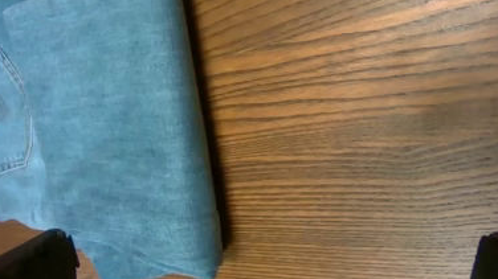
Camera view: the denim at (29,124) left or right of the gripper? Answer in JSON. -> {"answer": "left"}
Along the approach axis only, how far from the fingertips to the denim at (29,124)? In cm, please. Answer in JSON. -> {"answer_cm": 24.9}
